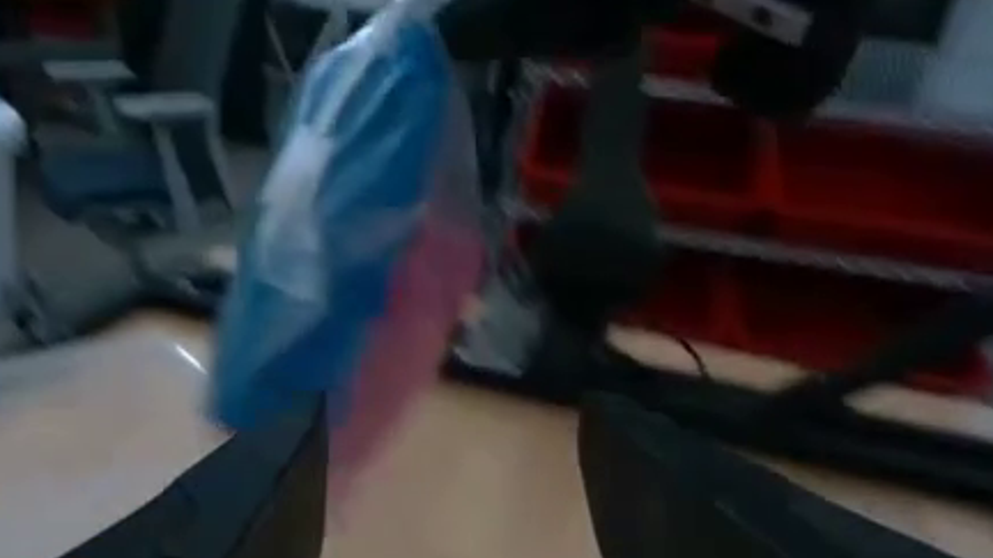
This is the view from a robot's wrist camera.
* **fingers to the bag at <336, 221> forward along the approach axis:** 8.5 cm
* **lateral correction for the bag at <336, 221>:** Left by 2.3 cm
